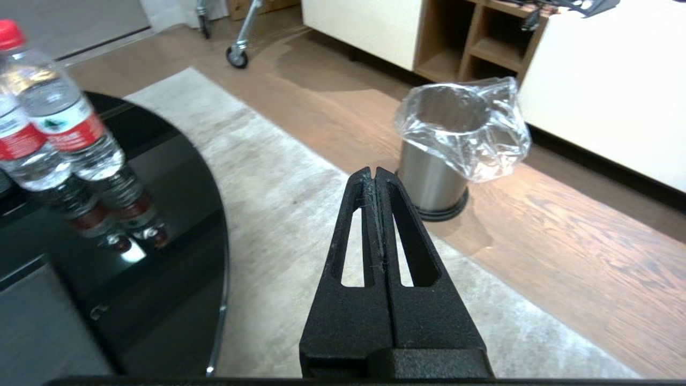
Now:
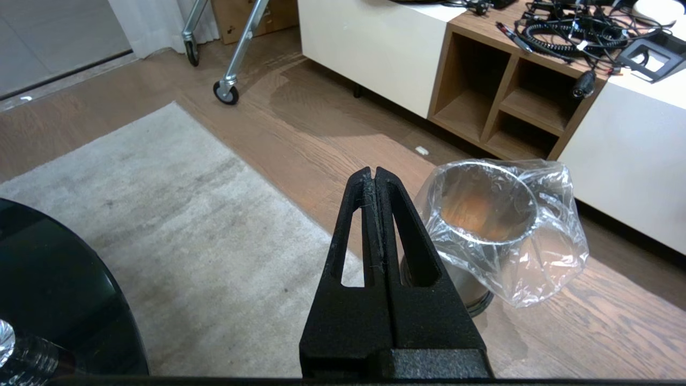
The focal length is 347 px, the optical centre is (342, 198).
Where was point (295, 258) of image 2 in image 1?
[302, 180]
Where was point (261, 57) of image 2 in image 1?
[266, 30]
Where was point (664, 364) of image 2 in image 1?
[600, 248]
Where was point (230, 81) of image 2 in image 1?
[241, 45]
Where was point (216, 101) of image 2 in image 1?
[228, 66]
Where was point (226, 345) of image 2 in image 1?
[247, 241]
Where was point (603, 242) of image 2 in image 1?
[560, 165]
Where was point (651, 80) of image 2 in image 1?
[585, 16]
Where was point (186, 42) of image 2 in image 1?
[200, 16]
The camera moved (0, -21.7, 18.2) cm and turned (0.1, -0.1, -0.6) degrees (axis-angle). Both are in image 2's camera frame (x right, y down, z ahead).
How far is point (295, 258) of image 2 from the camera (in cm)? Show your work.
Same point in image 1: (302, 180)
Lens distortion: small
Corrected for the turn = (302, 180) rotated by (-0.1, 0.1, 0.6) degrees = (303, 180)
Shift in y = 180 − 258 = -78 px
Pixels from centre = 180 − 198 = -18 px
Depth = (focal length × move down − pixels from centre × move ahead) ÷ shift = (347 × (-21.7) − (-18) × 18.2) ÷ (-78) = (-7529.9 − (-327.6)) ÷ (-78) = -7202.3 ÷ (-78) = 92.3 cm
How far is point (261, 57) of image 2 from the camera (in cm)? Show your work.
Same point in image 1: (266, 30)
Lens distortion: small
Corrected for the turn = (266, 30) rotated by (-0.1, 0.1, 0.6) degrees = (268, 30)
Shift in y = 30 − 57 = -27 px
Pixels from centre = 30 − 198 = -168 px
Depth = (focal length × move down − pixels from centre × move ahead) ÷ shift = (347 × (-21.7) − (-168) × 18.2) ÷ (-27) = (-7529.9 − (-3057.6)) ÷ (-27) = -4472.3 ÷ (-27) = 165.6 cm
